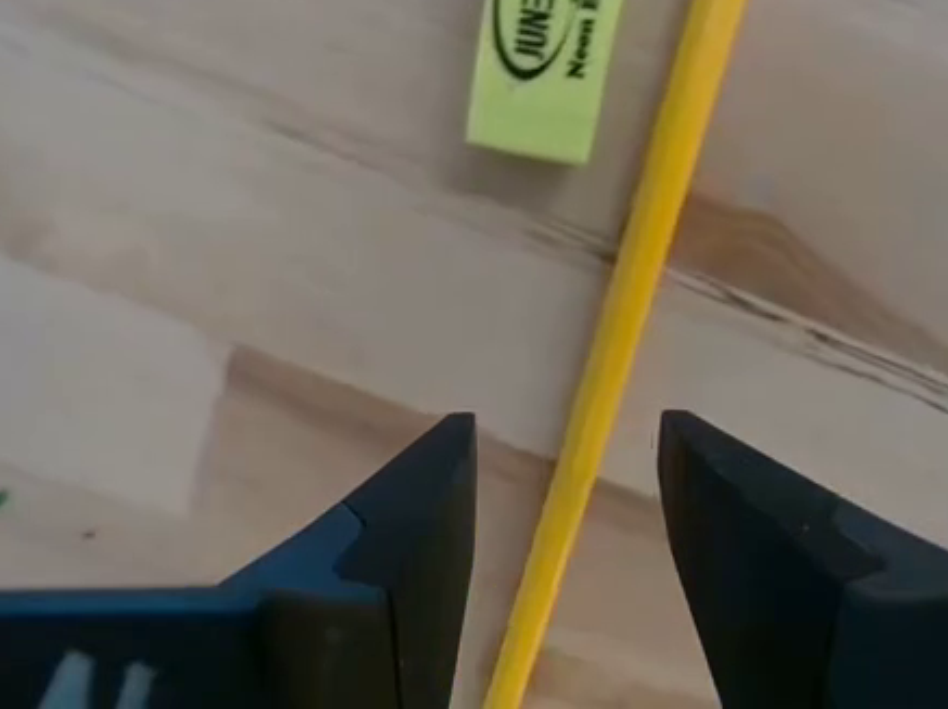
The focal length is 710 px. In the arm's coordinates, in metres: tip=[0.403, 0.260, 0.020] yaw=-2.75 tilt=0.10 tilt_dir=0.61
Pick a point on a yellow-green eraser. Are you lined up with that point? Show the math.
Yellow-green eraser: pixel (552, 37)
Spot straight below the gripper: (580, 391)
Error right in the picture ≈ -0.006 m
Error up in the picture ≈ 0.058 m
Picture right, in the arm's axes = (cos(yaw), sin(yaw)) = (cos(-2.75), sin(-2.75)) = (-0.924, -0.382)
Picture up, in the arm's axes = (-sin(yaw), cos(yaw)) = (0.382, -0.924)
Move = error right · picture right + error up · picture up = -0.006 · (-0.924, -0.382) + 0.058 · (0.382, -0.924) = (0.028, -0.051) m
Target = tip + move = (0.403, 0.260) + (0.028, -0.051) = (0.431, 0.209) m
Length of the move = √(0.028² + (-0.051)²) = 0.058 m
Lined up (within 0.02 m)? 0.058 ≥ 0.02, so no
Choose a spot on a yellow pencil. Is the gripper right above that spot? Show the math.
Yellow pencil: pixel (638, 278)
Spot straight below the gripper: (580, 391)
Error right in the picture ≈ 0.009 m
Error up in the picture ≈ 0.021 m
Picture right, in the arm's axes = (cos(yaw), sin(yaw)) = (cos(-2.75), sin(-2.75)) = (-0.924, -0.382)
Picture up, in the arm's axes = (-sin(yaw), cos(yaw)) = (0.382, -0.924)
Move = error right · picture right + error up · picture up = 0.009 · (-0.924, -0.382) + 0.021 · (0.382, -0.924) = (0.000, -0.023) m
Target = tip + move = (0.403, 0.260) + (0.000, -0.023) = (0.403, 0.237) m
Length of the move = √(0.000² + (-0.023)²) = 0.023 m
Lined up (within 0.02 m)? 0.023 ≥ 0.02, so no
